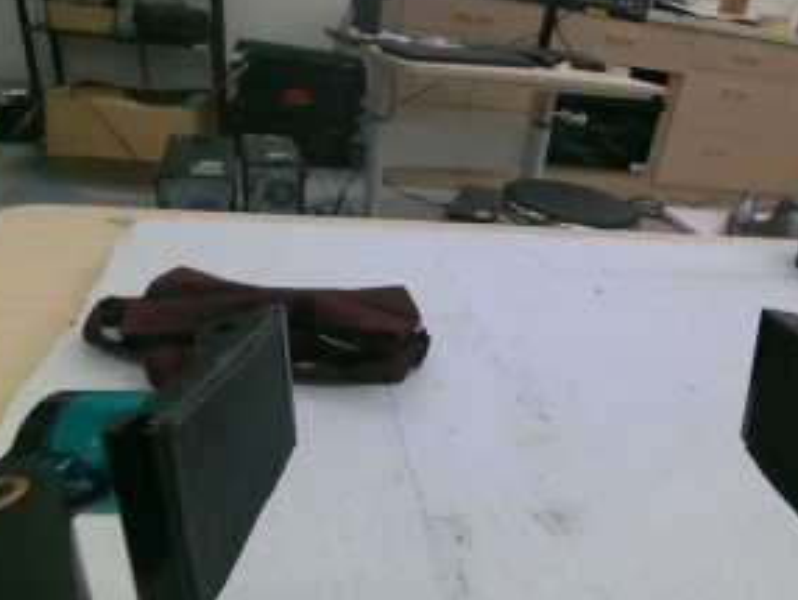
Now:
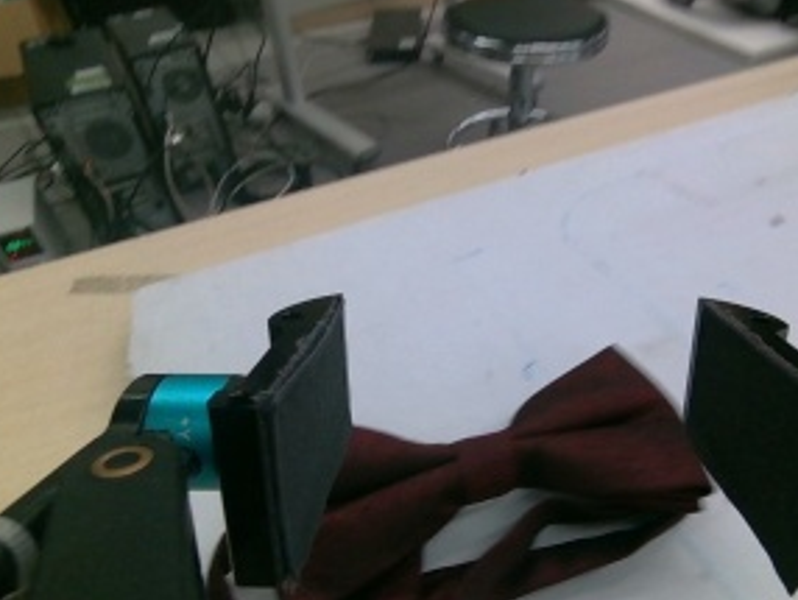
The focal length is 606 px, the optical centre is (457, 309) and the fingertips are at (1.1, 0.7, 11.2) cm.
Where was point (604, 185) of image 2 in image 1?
[488, 248]
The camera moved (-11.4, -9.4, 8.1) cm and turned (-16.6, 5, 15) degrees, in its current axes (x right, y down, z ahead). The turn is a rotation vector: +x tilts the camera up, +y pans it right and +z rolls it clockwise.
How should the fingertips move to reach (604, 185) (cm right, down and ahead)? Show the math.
Match in image 1: (488, 248)
Lens distortion: small
Without the rotation = (488, 248) rotated by (16.6, -5, -15) degrees = (393, 62)
Shift in x = 393 - 604 = -211 px
Pixels from centre = 393 - 457 = -64 px
Depth = (focal length × move right - pixels from centre × move ahead) / shift = (606 × (-11.4) - (-64) × 8.1) / (-211) = (-6908.4 - (-518.4)) / (-211) = -6390 / (-211) = 30.3 cm
Right of the camera = (x - centre x) × depth / focal length = (604 - 457) × 30.3 / 606 = 7.4 cm
Down from the camera = (y - centre y) × depth / focal length = (185 - 309) × 30.3 / 606 = -6.2 cm
From the fingertips = (right, down, depth) - fingertips = (7.4, -6.2, 30.3) - (1.1, 0.7, 11.2) = (6.3, -6.9, 19.1) cm
Between the fingers? no
